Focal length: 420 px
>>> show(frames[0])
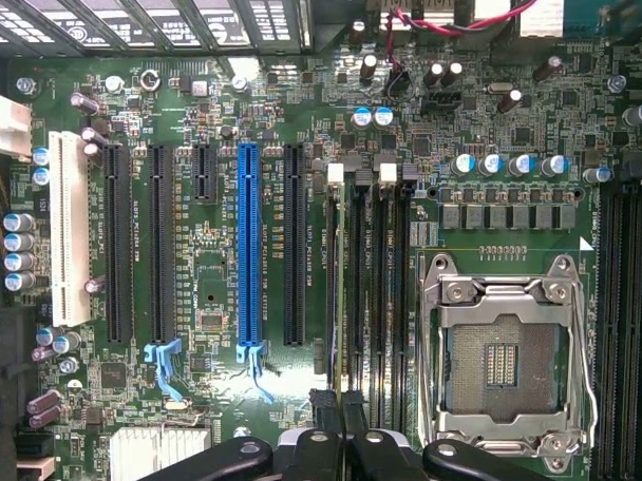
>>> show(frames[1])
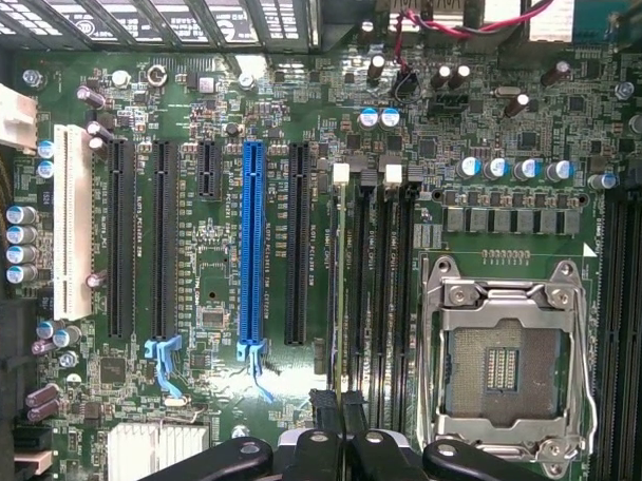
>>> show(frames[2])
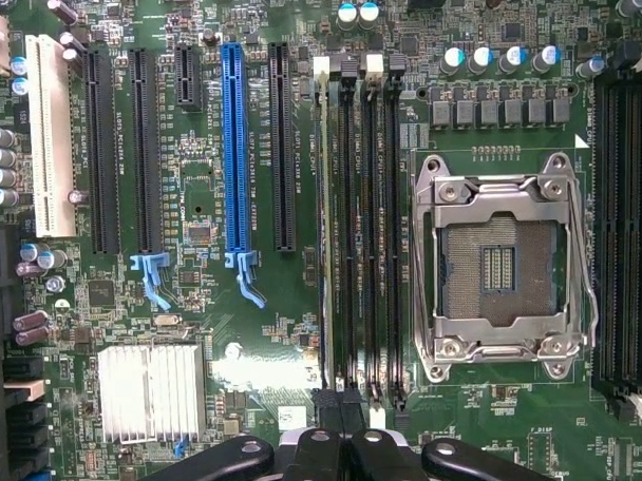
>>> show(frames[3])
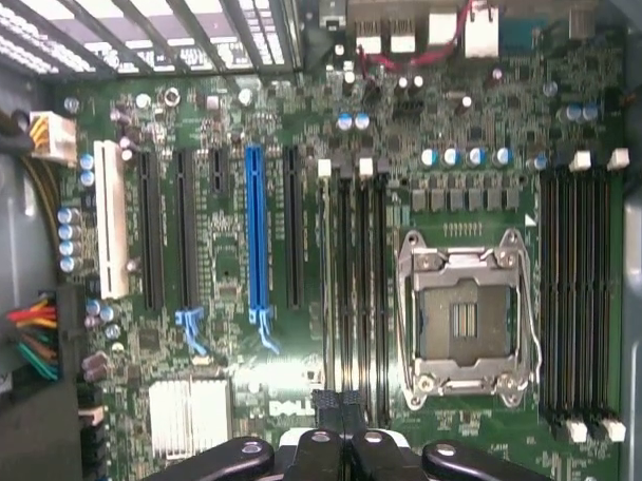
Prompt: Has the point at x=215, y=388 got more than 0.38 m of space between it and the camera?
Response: no

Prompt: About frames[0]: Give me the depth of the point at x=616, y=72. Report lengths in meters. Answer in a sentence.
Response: I'd estimate 0.19 m.

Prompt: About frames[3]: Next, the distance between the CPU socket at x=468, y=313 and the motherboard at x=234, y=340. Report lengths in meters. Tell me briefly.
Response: Best guess: 0.14 m.

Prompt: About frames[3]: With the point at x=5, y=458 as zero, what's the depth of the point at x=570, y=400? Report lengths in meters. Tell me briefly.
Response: 0.07 m behind.

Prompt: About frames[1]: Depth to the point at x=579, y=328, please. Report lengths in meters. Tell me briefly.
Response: Estimated at 0.19 m.

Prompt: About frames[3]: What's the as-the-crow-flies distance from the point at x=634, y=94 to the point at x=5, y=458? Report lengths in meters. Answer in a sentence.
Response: It's about 0.35 m.

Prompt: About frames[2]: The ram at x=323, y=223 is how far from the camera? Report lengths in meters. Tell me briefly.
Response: Roughly 0.19 m from the viewpoint.

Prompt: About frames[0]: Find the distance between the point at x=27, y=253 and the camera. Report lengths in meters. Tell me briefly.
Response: About 0.19 m.

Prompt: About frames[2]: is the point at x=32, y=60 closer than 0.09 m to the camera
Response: no

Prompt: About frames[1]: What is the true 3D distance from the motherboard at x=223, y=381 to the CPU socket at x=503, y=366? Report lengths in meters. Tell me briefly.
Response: About 0.13 m, straight-line.

